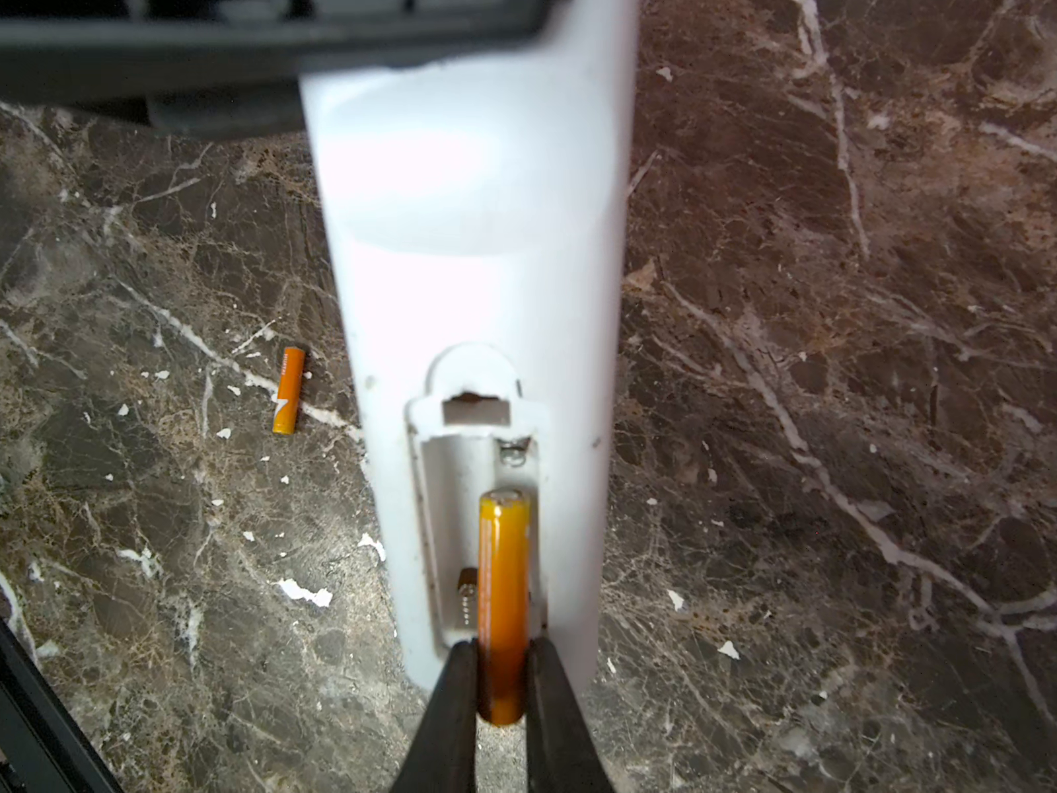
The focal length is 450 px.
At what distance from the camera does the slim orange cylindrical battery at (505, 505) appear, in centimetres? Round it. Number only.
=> 8
